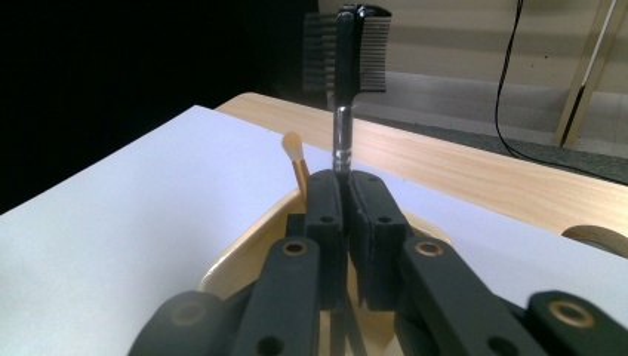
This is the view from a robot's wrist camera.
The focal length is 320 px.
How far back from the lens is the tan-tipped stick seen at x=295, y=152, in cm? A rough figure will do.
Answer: 15 centimeters
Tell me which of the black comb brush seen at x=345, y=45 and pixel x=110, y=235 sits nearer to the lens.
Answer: The black comb brush seen at x=345, y=45
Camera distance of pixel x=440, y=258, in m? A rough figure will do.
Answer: 0.07 meters
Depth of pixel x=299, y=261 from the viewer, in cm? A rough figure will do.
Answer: 6 centimeters
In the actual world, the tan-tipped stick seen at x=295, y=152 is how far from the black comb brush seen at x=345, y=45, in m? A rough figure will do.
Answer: 0.06 meters
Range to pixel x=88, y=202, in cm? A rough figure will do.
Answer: 38 centimeters
